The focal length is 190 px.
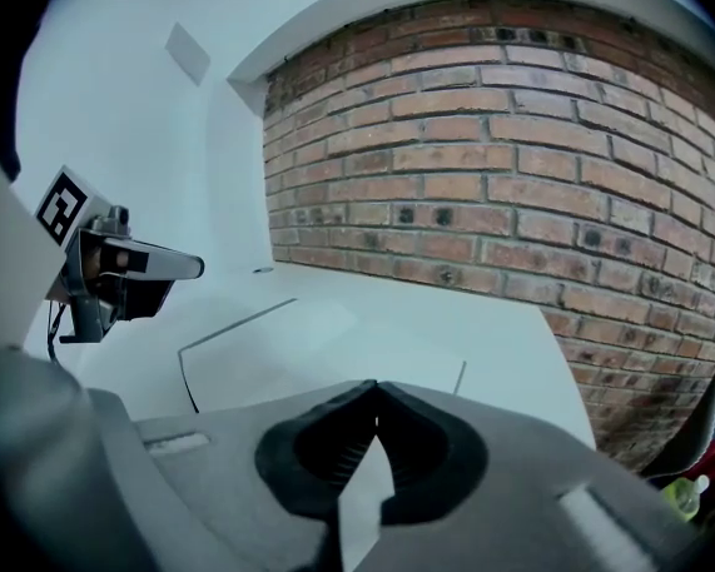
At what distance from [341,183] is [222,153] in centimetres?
42.4

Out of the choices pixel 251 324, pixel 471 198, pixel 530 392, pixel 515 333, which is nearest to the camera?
pixel 530 392

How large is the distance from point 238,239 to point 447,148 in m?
0.65

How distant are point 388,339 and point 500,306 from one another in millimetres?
235

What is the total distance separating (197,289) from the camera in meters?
0.44

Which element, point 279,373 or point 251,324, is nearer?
point 279,373

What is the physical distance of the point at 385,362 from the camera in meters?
0.20

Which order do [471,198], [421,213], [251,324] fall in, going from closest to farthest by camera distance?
[251,324]
[471,198]
[421,213]

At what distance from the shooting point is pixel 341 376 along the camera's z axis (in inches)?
7.10

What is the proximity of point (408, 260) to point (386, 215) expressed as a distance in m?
0.11

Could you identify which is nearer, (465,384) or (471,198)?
(465,384)

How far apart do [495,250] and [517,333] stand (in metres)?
0.16

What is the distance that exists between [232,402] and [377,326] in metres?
0.20

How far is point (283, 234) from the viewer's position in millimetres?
613

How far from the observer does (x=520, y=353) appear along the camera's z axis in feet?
0.59

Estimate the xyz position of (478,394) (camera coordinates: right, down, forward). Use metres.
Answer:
(0.111, 0.102, 0.142)

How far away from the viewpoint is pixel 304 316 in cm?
29.9

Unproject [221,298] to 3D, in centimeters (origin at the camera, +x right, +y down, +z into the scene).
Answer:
(-30.0, 2.7, 37.4)

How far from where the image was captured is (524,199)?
0.25m

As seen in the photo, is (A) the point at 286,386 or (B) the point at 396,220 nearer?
(A) the point at 286,386

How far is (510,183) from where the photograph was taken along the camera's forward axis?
0.25 metres

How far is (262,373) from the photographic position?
183 mm

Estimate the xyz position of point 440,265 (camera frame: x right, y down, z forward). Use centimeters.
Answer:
(17.1, -4.2, 37.2)
